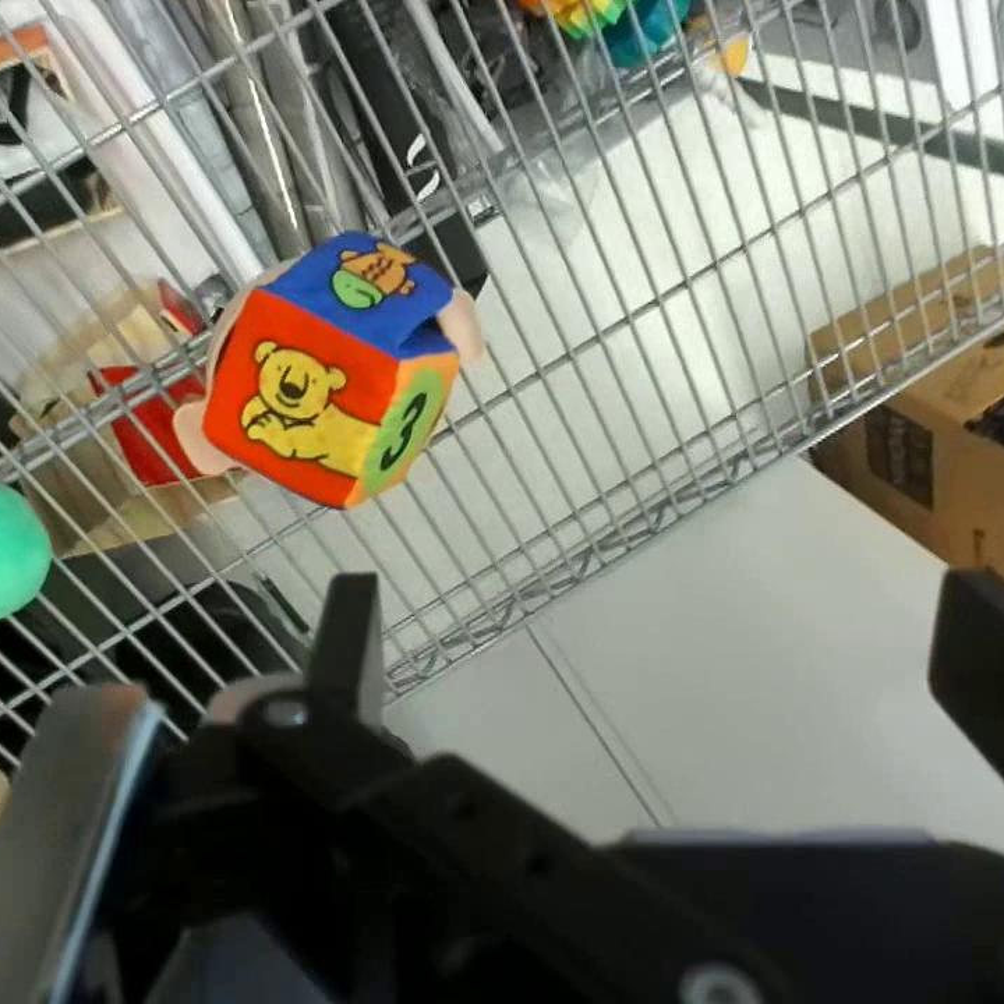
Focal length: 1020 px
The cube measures 110 millimeters across.
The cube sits 439 millimeters from the camera.
